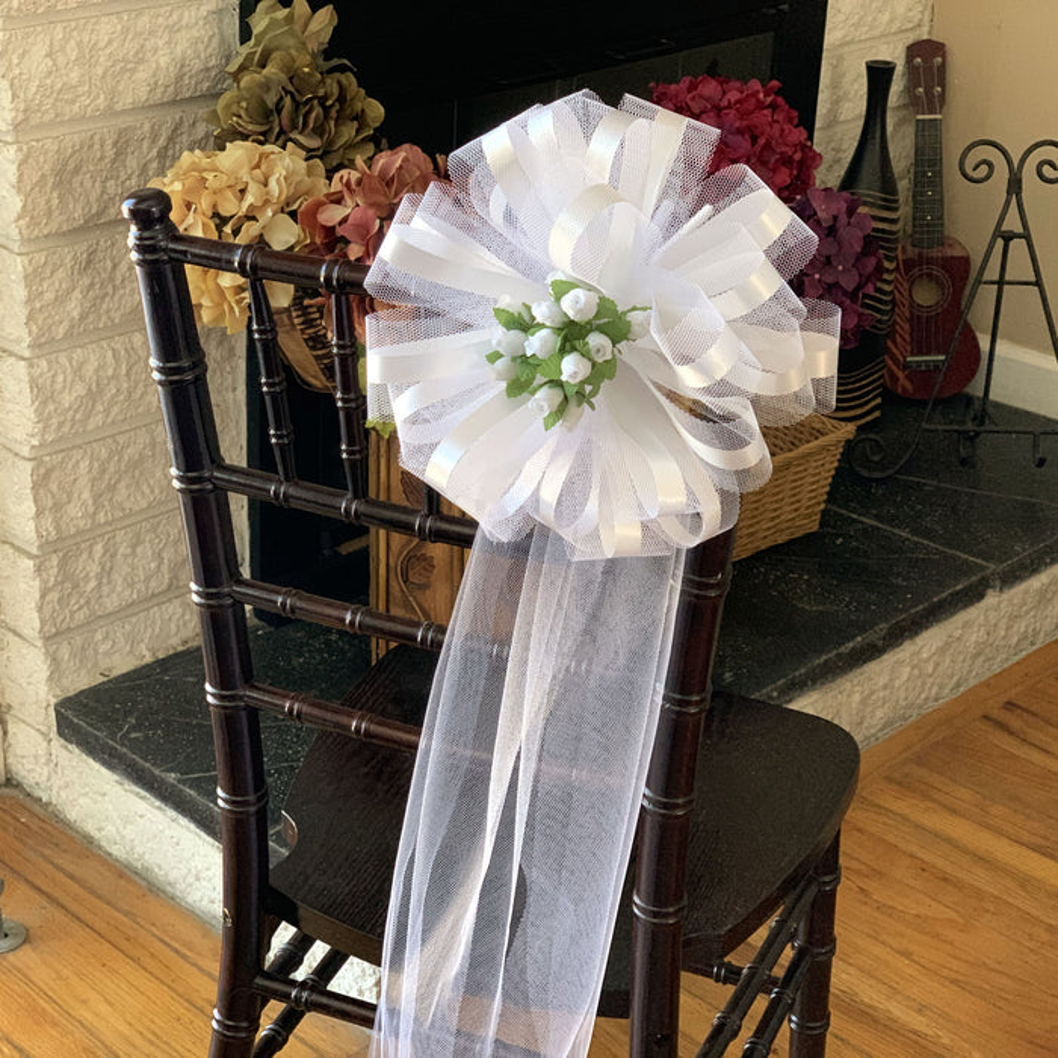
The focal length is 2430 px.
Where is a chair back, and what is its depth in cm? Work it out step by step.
Location: (342, 614)
Edges: (124, 209), (674, 1001)
Span in pixels = √((674 - 124)² + (1001 - 209)²) = 964 px
Actual span ≈ 60.8 cm
Distance from the camera = focal length × actual span / span in pixels = 2430 × 60.8 / 964 = 153.3 cm
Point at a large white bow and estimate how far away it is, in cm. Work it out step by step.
Location: (635, 260)
Edges: (399, 210), (794, 419)
Span in pixels = √((794 - 399)² + (419 - 210)²) = 447 px
Actual span ≈ 26.5 cm
Distance from the camera = focal length × actual span / span in pixels = 2430 × 26.5 / 447 = 144.1 cm
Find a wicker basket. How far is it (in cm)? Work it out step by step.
Location: (792, 484)
Edges: (744, 556), (830, 419)
Span in pixels = √((830 - 744)² + (556 - 419)²) = 162 px
Actual span ≈ 16.4 cm
Distance from the camera = focal length × actual span / span in pixels = 2430 × 16.4 / 162 = 246.0 cm
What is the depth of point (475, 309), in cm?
144.9
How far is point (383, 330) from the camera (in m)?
1.47
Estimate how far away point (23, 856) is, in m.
2.19
